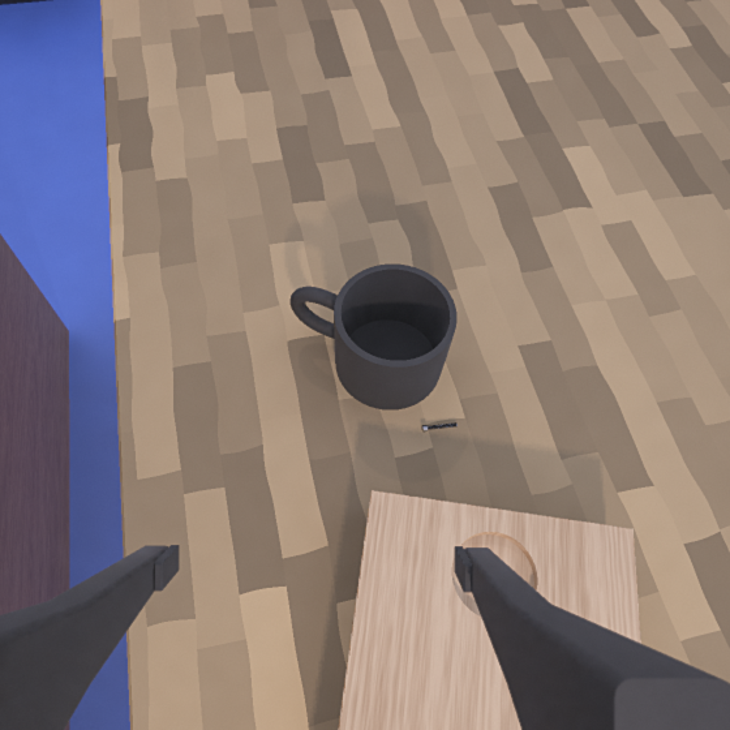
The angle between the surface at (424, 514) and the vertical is 90 deg.
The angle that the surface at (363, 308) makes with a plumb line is 1 deg.
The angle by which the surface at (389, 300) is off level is 89 deg.
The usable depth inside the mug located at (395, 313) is 5.8 centimeters.
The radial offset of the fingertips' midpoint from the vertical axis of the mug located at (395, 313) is 18.0 centimeters.
